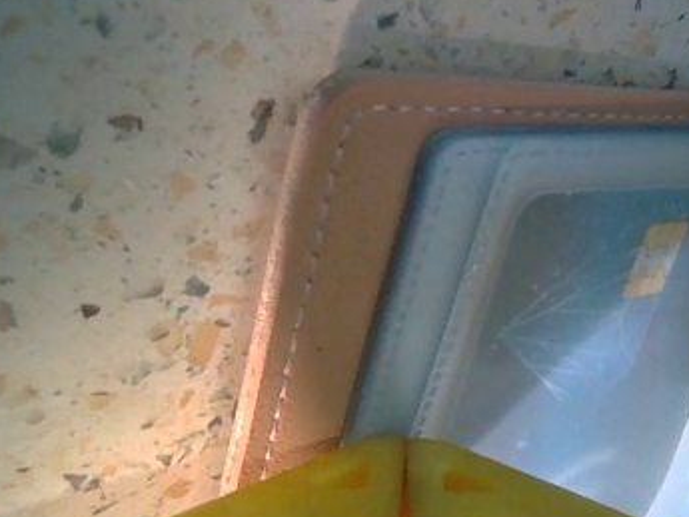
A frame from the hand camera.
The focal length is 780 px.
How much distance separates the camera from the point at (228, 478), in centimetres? 9.2cm
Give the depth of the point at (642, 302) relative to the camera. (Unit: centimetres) 10.6cm
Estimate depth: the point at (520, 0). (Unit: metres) 0.079m
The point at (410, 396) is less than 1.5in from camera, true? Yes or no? No
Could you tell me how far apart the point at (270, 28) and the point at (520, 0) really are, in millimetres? 29mm
